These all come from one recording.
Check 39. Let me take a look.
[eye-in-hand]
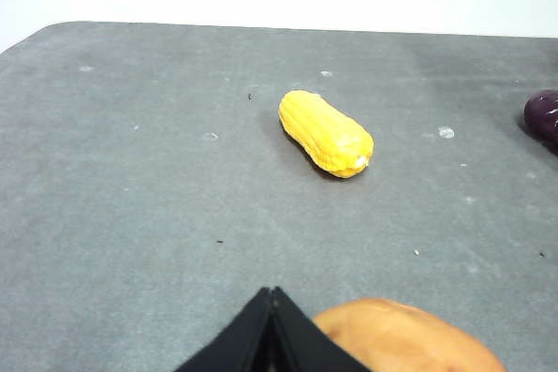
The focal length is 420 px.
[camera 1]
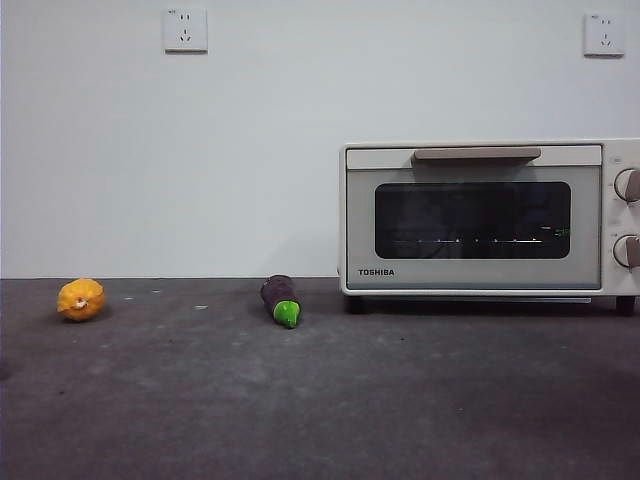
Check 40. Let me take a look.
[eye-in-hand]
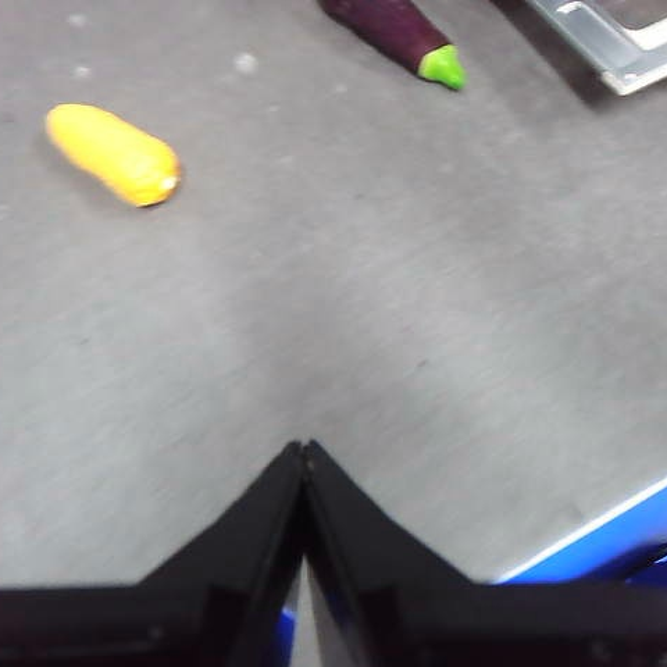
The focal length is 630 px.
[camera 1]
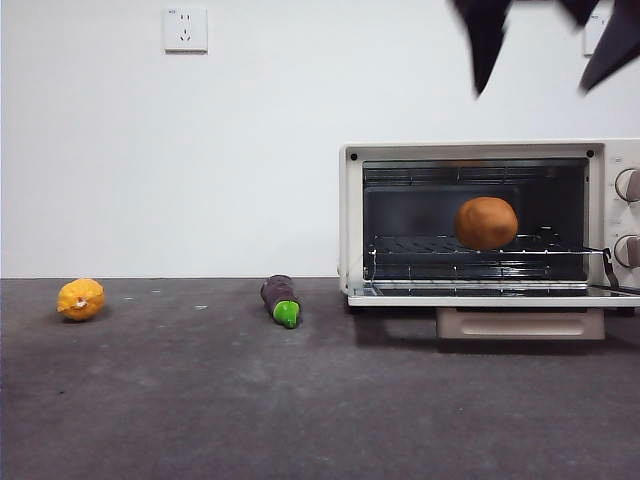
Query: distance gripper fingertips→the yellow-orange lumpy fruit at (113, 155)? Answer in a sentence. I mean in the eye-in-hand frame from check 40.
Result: The gap from the gripper tips to the yellow-orange lumpy fruit at (113, 155) is around 39 cm.
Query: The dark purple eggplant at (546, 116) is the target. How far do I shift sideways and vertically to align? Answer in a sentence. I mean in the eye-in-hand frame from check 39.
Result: The sideways and vertical offset from the gripper's axis to the dark purple eggplant at (546, 116) is 25 cm right and 2 cm up.
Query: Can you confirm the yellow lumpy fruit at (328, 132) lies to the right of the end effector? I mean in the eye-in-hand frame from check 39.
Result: Yes
